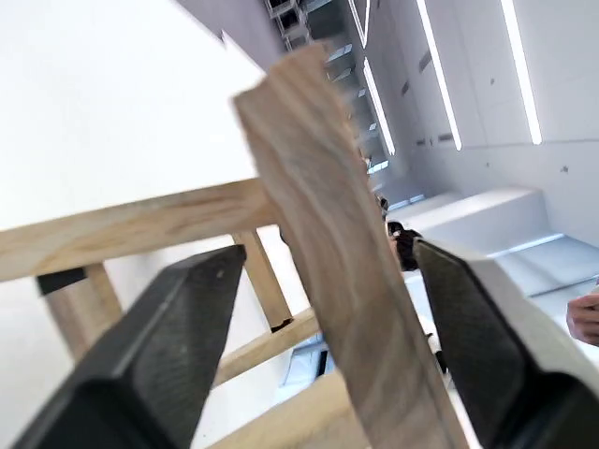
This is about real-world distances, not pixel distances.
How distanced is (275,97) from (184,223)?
2.22 inches

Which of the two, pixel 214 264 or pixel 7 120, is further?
pixel 7 120

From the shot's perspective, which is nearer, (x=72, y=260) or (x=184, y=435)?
(x=184, y=435)

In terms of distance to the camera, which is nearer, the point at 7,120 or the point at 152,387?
the point at 152,387

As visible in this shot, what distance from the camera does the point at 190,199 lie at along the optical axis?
108 millimetres

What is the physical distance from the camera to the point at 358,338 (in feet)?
0.29

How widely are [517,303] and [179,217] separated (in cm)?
10.6

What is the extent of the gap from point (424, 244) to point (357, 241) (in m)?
0.02

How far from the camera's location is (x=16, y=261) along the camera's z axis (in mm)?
113

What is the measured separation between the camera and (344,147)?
0.09 meters

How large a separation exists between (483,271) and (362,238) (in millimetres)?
34

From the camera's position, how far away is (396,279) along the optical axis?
0.09m

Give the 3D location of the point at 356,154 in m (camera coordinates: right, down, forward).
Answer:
(0.015, -0.026, 0.089)

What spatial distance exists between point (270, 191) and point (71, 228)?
0.08 m

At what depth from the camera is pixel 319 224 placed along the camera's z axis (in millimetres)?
91

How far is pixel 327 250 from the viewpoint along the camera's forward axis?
0.09 metres

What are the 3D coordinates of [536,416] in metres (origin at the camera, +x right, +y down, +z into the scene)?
(0.041, 0.032, 0.051)

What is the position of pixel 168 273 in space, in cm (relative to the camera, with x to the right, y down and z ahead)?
(-3.4, 0.9, 7.0)

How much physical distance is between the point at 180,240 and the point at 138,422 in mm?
69

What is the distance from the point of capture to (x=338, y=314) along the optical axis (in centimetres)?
9.0

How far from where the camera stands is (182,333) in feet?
0.21

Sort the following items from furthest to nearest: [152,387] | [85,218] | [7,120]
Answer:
[7,120]
[85,218]
[152,387]

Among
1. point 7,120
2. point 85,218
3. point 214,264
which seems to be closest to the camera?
point 214,264
